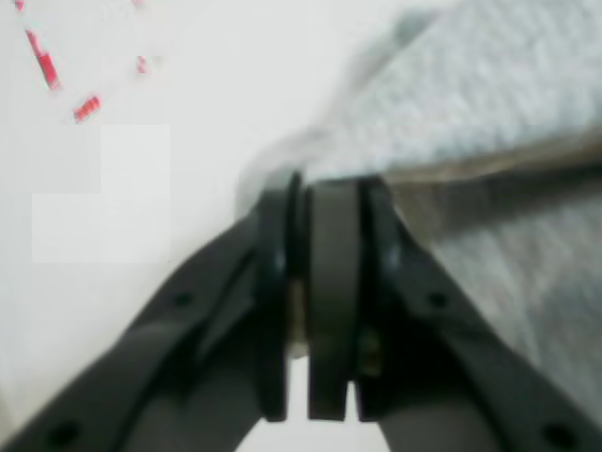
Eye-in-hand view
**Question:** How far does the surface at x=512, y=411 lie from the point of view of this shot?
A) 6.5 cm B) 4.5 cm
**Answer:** A) 6.5 cm

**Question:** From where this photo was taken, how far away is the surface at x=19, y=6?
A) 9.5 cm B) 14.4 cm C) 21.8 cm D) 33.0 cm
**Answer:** D) 33.0 cm

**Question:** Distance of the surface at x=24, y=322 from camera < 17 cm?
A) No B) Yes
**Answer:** A) No

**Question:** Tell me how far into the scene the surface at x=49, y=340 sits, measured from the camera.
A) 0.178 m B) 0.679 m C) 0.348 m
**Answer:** C) 0.348 m

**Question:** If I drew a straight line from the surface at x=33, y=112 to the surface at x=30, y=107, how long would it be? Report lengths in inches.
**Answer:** 0.2 in.

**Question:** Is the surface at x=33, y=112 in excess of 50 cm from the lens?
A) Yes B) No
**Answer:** B) No

